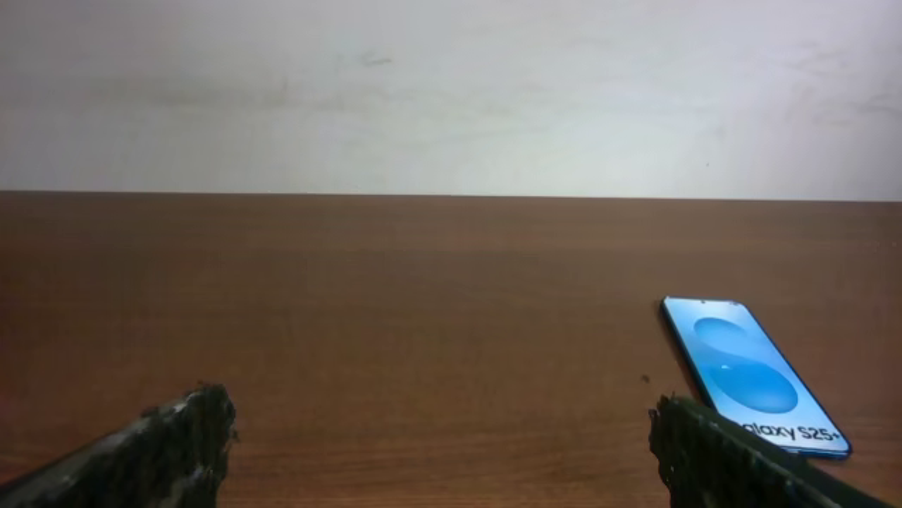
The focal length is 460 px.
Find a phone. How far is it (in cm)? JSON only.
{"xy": [753, 388], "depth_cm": 32.8}
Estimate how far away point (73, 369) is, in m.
0.334
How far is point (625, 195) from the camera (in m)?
0.648
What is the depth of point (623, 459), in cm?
28.4
